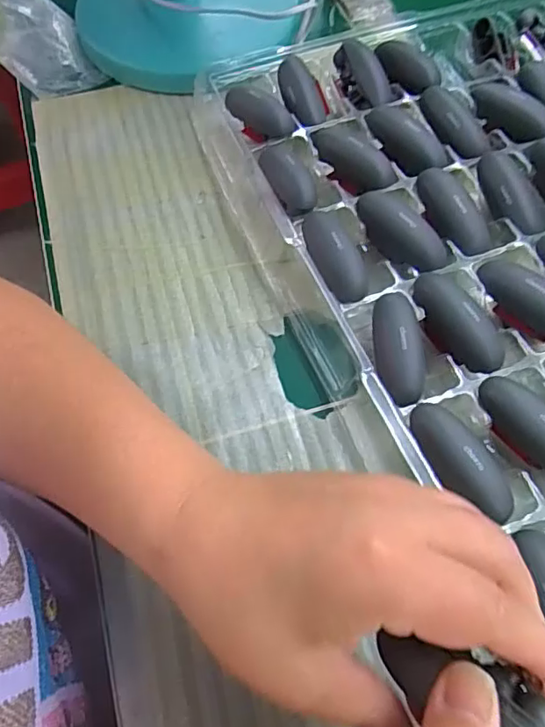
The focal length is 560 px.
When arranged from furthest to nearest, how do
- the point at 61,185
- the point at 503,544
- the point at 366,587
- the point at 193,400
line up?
1. the point at 61,185
2. the point at 193,400
3. the point at 503,544
4. the point at 366,587

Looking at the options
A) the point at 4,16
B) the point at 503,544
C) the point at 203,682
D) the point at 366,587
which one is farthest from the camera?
the point at 4,16

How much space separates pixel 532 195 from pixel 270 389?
0.231 meters

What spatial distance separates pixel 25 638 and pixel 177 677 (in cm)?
8.9

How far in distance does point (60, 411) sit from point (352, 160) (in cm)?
26.2

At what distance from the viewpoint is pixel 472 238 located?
364 millimetres

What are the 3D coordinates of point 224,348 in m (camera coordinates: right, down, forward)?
(-0.031, -0.010, 0.356)

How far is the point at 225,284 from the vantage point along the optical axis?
0.374 metres

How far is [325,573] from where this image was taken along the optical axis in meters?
0.187

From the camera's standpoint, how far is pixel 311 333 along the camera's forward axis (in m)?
0.365

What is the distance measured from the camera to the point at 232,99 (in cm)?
40.6

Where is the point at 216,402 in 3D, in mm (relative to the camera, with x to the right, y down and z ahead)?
(-34, 23, 336)

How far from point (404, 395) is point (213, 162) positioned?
0.227 meters

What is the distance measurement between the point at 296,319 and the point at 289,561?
20.0 centimetres

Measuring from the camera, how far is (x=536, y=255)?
0.359 m

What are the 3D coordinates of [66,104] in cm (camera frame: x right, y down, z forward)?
(-17.4, -21.9, 44.9)

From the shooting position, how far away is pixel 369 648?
225 mm

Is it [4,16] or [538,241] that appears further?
[4,16]

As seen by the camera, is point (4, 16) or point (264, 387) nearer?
point (264, 387)

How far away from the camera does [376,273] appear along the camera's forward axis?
360 millimetres

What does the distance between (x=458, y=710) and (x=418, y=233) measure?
9.85 inches

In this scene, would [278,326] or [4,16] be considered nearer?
[278,326]

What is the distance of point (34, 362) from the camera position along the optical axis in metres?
0.255
